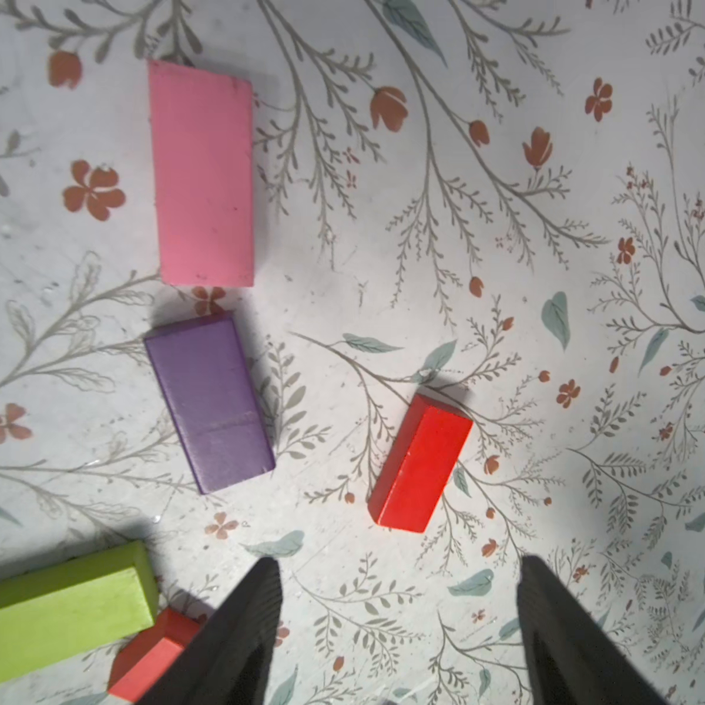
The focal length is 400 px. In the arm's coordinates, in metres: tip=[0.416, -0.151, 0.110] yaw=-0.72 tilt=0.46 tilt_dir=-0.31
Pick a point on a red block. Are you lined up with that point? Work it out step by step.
Red block: pixel (418, 464)
Going straight down, the gripper lands at: (311, 419)
Offset right in the picture ≈ 0.045 m
Offset up in the picture ≈ -0.024 m
Picture right, in the arm's axes = (cos(yaw), sin(yaw)) = (cos(-0.72), sin(-0.72)) = (0.752, -0.659)
Picture up, in the arm's axes = (-sin(yaw), cos(yaw)) = (0.659, 0.752)
Move = offset right · picture right + offset up · picture up = 0.045 · (0.752, -0.659) + (-0.024) · (0.659, 0.752) = (0.018, -0.048) m
Target = tip + move = (0.416, -0.151) + (0.018, -0.048) = (0.434, -0.199) m
Length of the move = √(0.018² + (-0.048)²) = 0.051 m
Lined up (within 0.02 m)? 0.051 ≥ 0.02, so no
